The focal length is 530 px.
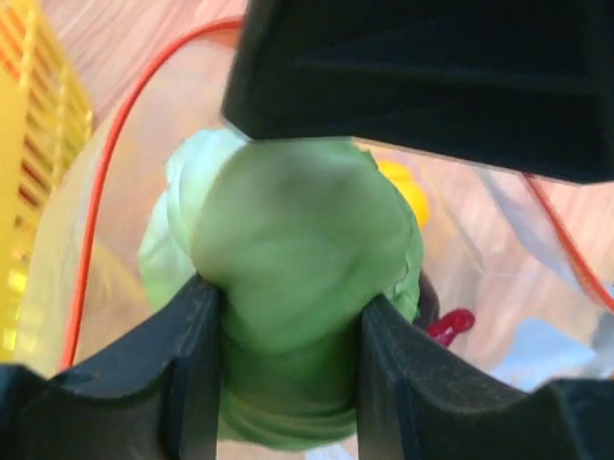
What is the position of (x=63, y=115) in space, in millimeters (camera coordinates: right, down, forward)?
(-159, -75, 338)

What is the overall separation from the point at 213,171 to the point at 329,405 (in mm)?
64

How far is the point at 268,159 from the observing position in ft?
0.40

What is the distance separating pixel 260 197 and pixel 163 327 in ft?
0.12

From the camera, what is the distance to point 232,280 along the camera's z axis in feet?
0.39

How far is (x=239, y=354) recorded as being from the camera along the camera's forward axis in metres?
0.12

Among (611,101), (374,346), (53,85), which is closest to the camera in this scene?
(611,101)

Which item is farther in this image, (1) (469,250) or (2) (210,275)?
(1) (469,250)

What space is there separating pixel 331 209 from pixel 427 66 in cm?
4.5

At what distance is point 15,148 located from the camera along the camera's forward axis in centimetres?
26.9

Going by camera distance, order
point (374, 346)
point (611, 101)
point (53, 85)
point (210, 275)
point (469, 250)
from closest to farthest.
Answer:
point (611, 101)
point (374, 346)
point (210, 275)
point (53, 85)
point (469, 250)

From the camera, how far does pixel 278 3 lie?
0.08 metres

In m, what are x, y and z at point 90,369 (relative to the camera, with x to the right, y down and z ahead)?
(-0.032, 0.021, 0.078)

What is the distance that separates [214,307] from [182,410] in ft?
0.12

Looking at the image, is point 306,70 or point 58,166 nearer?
point 306,70

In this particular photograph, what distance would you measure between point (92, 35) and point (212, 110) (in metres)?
0.13

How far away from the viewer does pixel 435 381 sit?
77 millimetres

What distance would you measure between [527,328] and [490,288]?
3.3cm

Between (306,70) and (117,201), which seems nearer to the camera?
(306,70)

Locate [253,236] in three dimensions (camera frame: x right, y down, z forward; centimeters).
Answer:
(-1.2, 0.1, 11.7)

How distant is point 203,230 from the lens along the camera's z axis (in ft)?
0.39

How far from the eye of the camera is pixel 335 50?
86mm

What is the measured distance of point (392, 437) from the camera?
0.279ft
